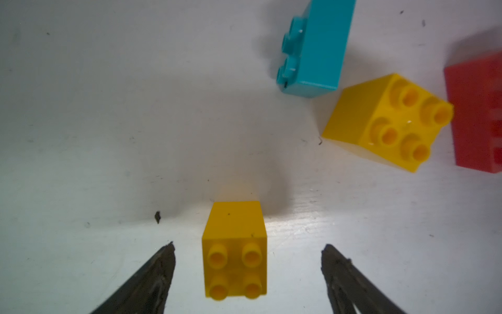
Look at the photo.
> open gripper how much for the yellow brick @ x=234, y=253?
1.2in wide.
> What depth would a depth sensor at the camera report for the yellow brick @ x=234, y=253?
The depth is 3.3in.
> Give me the depth of the teal brick @ x=314, y=49.
Roughly 3.1in.
